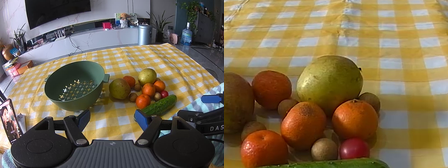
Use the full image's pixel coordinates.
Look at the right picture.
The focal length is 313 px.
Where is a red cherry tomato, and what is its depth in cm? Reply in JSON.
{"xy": [353, 148], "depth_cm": 27.3}
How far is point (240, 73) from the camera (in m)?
0.423
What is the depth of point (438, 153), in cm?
28.1
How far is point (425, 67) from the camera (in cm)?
38.8
